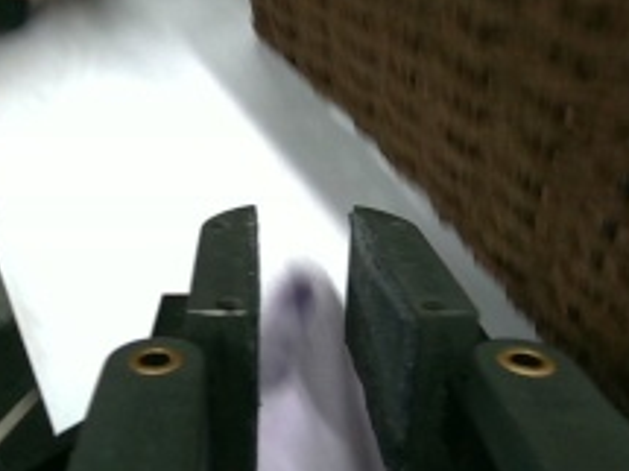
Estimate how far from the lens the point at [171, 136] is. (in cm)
26.1
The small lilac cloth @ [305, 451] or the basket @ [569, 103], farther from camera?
small lilac cloth
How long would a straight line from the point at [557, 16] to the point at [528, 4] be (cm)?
0.8
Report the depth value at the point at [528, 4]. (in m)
0.134
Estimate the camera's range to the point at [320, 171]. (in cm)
23.8
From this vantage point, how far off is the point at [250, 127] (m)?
0.257
